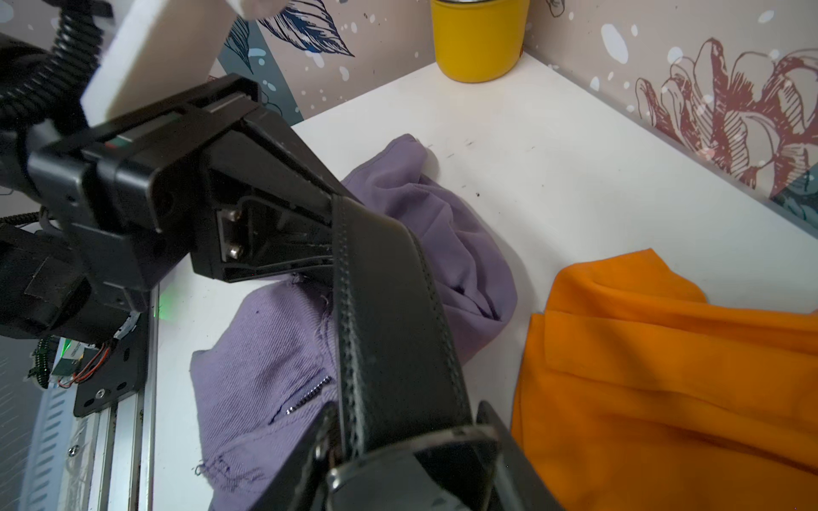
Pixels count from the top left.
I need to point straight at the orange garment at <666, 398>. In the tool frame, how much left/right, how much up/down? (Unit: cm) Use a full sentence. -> In the gripper frame, pointing the fingers straight at the orange garment at <666, 398> calls for a shift of 19.8 cm to the right and 10.4 cm down.
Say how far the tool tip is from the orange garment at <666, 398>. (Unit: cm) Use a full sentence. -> Measured at the fingertips, my distance to the orange garment at <666, 398> is 24.0 cm.
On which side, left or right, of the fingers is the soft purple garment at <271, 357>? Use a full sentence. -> Measured against the claw, the soft purple garment at <271, 357> lies left.
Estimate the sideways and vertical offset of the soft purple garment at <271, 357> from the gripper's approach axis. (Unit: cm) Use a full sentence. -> The sideways and vertical offset from the gripper's axis to the soft purple garment at <271, 357> is 7.8 cm to the left and 3.4 cm down.
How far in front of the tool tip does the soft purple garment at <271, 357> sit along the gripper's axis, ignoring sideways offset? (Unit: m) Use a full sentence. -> In the gripper's forward direction, the gap from the tips to the soft purple garment at <271, 357> measures 0.057 m.
